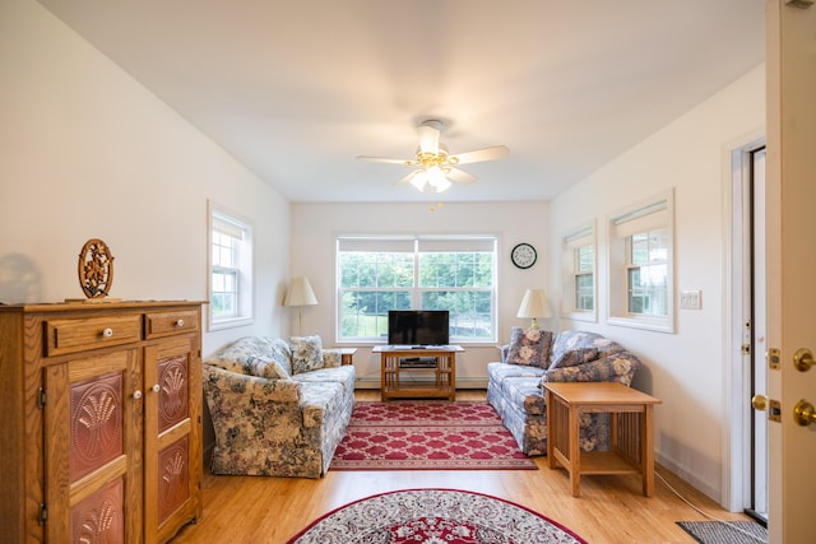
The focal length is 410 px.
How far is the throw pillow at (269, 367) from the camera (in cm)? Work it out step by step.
Endpoints: (249, 370), (289, 374)
Real size ≈ 29.2 cm
Apparent size = √((289 − 249)² + (374 − 370)²) = 40 px
Distance from the camera = focal length × real size ÷ apparent size = 410 × 29.2 ÷ 40 = 299.3 cm
